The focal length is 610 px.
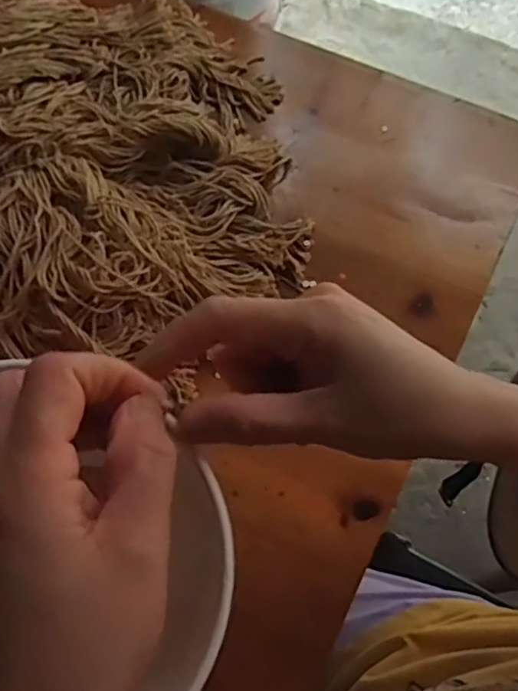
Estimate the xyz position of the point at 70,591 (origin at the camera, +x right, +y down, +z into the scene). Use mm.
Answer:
(-52, 69, 172)

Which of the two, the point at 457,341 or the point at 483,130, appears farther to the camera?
the point at 483,130

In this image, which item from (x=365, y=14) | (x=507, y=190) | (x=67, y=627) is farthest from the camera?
(x=365, y=14)

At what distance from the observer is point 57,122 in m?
0.407

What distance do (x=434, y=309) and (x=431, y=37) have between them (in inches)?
50.29

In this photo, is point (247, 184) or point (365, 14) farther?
point (365, 14)

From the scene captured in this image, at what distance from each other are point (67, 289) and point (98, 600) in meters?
0.220

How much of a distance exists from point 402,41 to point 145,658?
1550 mm

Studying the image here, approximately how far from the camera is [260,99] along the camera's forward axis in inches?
19.31

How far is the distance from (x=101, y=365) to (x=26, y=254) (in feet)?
0.612

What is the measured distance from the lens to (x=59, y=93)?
429 mm

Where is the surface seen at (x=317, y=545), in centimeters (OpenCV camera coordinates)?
(3.6, 12.1, 36.2)

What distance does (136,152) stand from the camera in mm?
432

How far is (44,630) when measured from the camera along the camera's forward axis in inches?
6.61

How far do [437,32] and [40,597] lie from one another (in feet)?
5.264

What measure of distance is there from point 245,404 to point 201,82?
1.152ft

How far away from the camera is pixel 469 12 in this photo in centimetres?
161.7

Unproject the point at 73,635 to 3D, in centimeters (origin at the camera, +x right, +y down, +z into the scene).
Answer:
(-5.1, 7.9, 16.8)

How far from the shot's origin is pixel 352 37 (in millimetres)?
1470

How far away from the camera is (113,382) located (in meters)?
0.213

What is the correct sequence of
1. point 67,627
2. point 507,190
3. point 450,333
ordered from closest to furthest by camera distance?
point 67,627, point 450,333, point 507,190

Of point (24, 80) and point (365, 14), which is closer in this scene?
point (24, 80)

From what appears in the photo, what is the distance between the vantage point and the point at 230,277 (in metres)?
0.404
